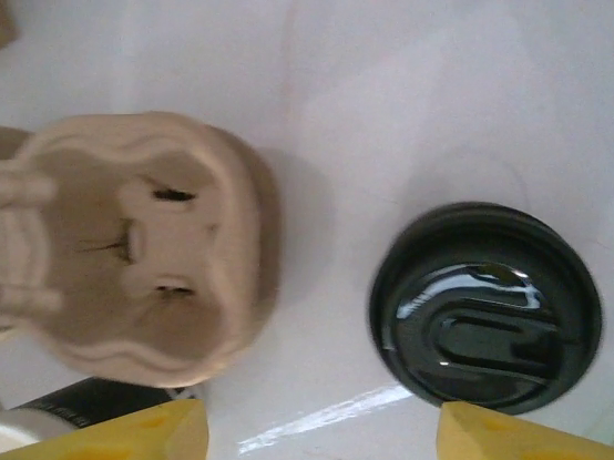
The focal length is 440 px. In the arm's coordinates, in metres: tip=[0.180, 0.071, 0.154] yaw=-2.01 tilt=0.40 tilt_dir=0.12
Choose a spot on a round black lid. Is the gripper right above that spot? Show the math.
Round black lid: at (485, 315)
Where the gripper would land: (370, 317)
Gap right in the picture: about 0.044 m
Gap up in the picture: about 0.007 m
Picture right, in the arm's axes = (cos(yaw), sin(yaw)) = (cos(-2.01), sin(-2.01)) = (-0.425, -0.905)
Picture up, in the arm's axes = (-sin(yaw), cos(yaw)) = (0.905, -0.425)
Move = gap right * picture right + gap up * picture up = 0.044 * (-0.425, -0.905) + 0.007 * (0.905, -0.425) = (-0.012, -0.043) m
Target = tip + move = (0.180, 0.071) + (-0.012, -0.043) = (0.168, 0.028) m
Length of the move = sqrt((-0.012)^2 + (-0.043)^2) = 0.045 m
Lined up (within 0.02 m)? 0.045 >= 0.02, so no
